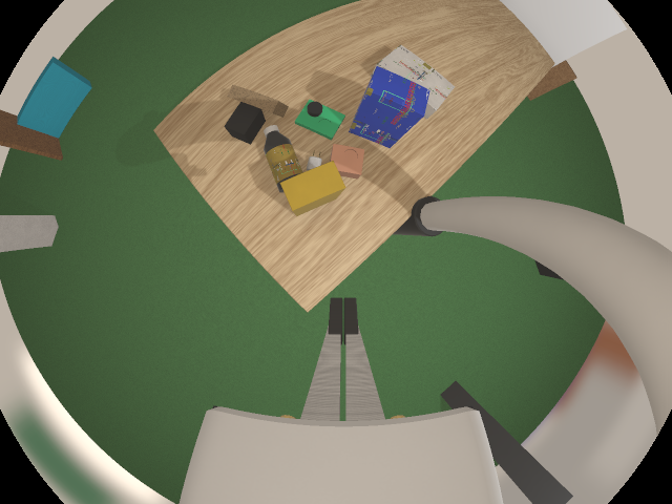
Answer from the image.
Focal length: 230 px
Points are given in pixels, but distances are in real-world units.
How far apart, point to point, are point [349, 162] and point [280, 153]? 0.132 m
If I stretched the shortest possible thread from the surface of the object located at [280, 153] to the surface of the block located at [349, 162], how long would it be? 0.048 m
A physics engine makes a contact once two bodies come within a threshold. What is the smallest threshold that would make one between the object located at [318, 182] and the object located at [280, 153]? 0.007 m
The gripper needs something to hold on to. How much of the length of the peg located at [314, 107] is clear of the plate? 0.014 m
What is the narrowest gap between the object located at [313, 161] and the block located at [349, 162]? 0.016 m
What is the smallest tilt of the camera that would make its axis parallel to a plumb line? 9°
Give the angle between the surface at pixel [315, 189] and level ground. 0°
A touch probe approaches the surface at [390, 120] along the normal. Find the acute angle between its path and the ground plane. 0°
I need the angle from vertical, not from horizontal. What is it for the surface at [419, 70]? 90°
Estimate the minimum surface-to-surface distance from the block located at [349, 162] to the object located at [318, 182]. 0.012 m
